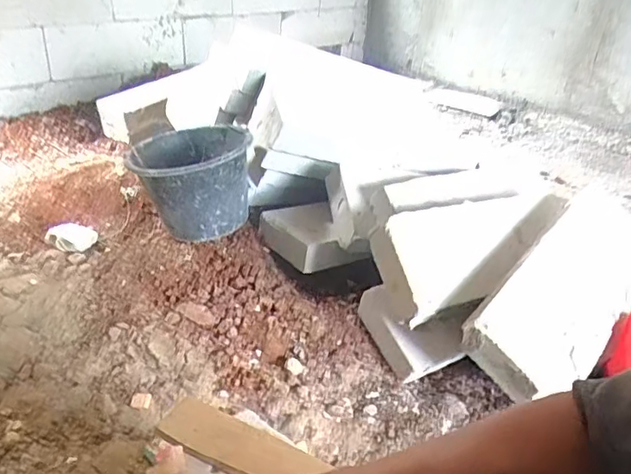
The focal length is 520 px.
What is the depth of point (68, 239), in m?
1.26
